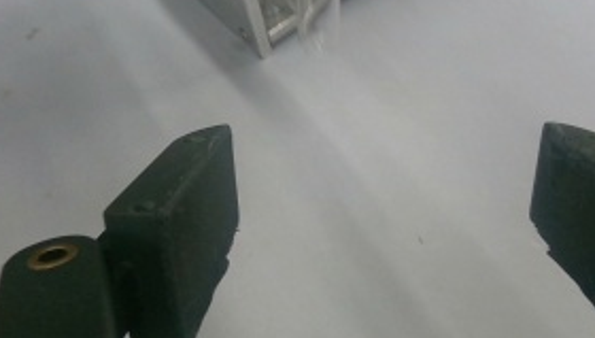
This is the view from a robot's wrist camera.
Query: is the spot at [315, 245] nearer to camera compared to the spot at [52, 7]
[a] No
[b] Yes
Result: b
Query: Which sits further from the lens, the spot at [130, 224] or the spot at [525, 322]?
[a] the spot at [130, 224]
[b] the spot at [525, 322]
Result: b
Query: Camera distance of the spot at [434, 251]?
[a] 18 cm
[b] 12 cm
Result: a
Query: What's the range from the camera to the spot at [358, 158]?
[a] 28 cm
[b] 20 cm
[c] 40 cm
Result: b
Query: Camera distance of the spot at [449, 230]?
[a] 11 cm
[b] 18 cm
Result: b
